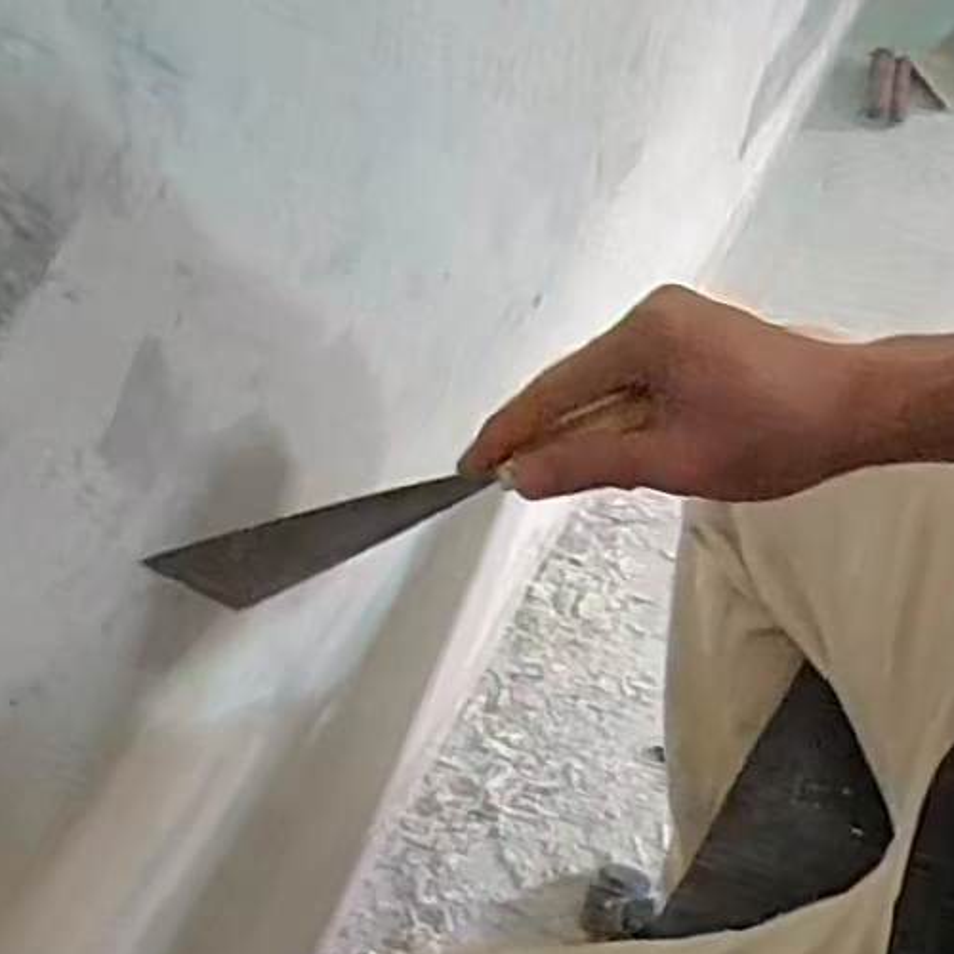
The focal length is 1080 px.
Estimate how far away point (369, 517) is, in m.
0.399
